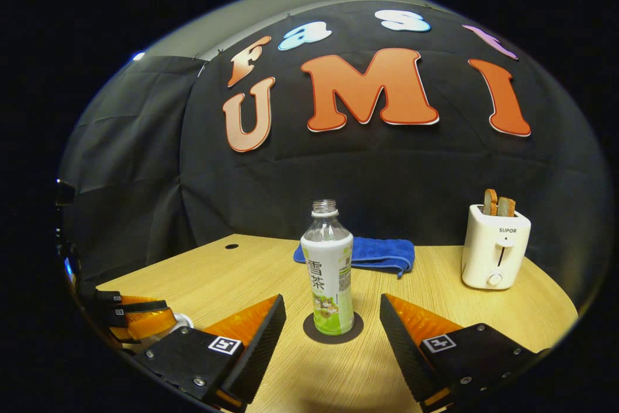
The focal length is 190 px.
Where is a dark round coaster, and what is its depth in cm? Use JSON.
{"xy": [321, 337], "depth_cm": 21.9}
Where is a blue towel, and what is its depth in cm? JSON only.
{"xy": [377, 253], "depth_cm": 41.6}
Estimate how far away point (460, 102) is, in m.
0.304
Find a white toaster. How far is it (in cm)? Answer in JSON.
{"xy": [484, 258], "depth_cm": 24.9}
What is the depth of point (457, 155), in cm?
36.4
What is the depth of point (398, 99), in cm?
36.8
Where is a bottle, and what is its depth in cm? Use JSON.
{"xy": [326, 240], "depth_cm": 18.3}
